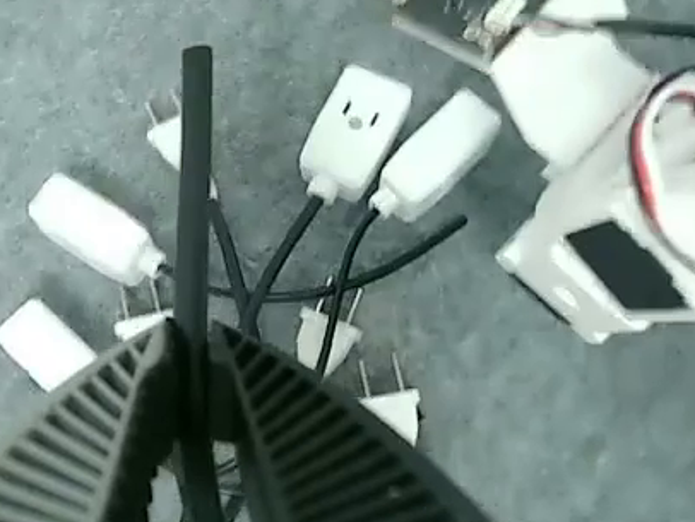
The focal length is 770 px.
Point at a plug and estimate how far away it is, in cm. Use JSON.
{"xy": [362, 115], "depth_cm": 31.4}
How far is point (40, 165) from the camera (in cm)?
35.0
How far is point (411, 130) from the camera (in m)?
0.327
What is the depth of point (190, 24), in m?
0.360
